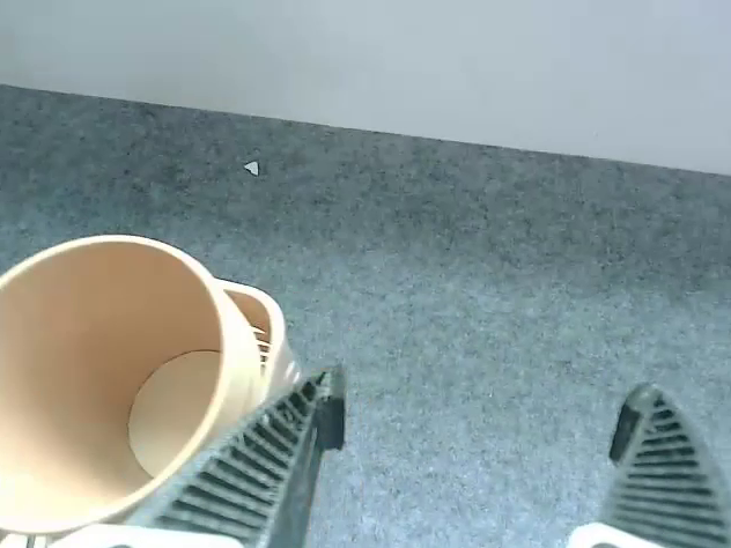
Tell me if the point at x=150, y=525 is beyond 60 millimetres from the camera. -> yes
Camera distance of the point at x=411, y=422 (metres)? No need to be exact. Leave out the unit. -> 0.31
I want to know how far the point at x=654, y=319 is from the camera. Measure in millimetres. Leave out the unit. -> 335
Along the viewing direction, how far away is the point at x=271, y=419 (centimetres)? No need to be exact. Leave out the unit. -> 10
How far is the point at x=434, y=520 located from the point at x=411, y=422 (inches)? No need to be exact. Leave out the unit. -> 2
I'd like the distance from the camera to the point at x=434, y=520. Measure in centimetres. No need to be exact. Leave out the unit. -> 29
